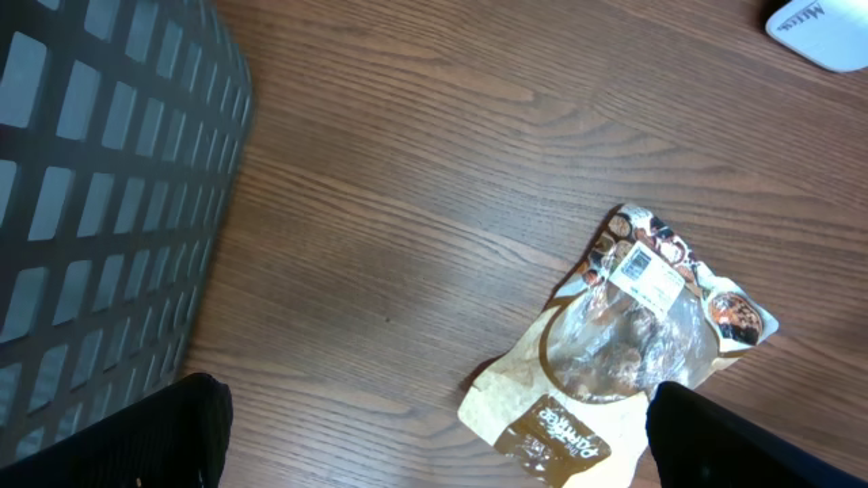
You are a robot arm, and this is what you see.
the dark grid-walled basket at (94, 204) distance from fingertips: 17.1 cm
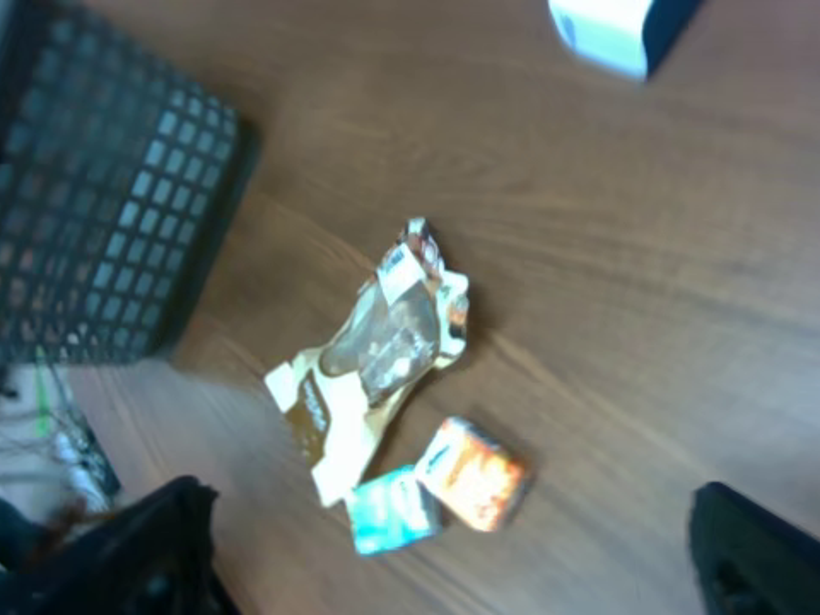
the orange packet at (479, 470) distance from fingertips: 31.0 cm
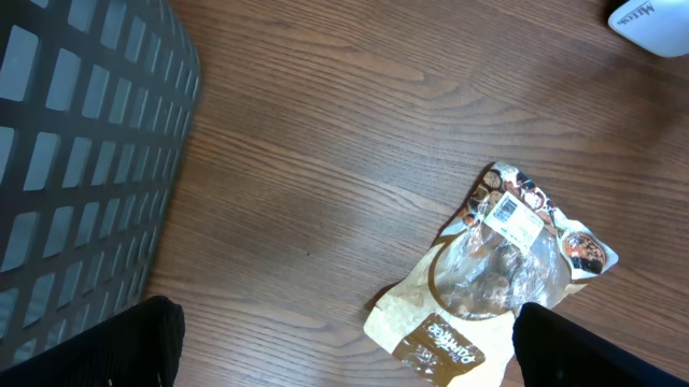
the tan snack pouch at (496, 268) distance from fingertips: 29.7 cm
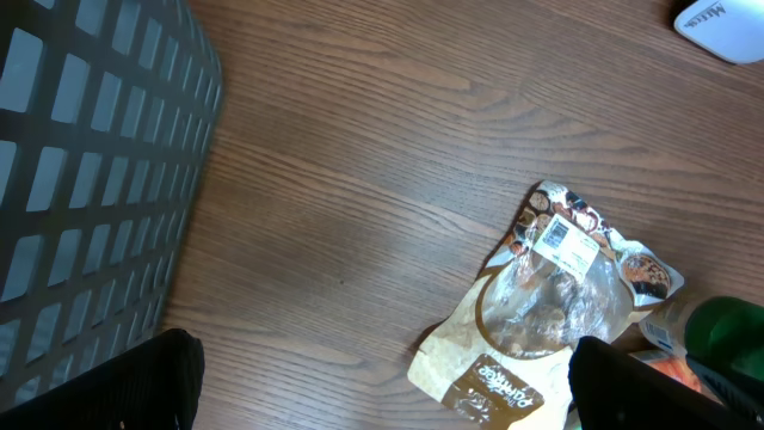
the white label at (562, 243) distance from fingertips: 29.9 cm
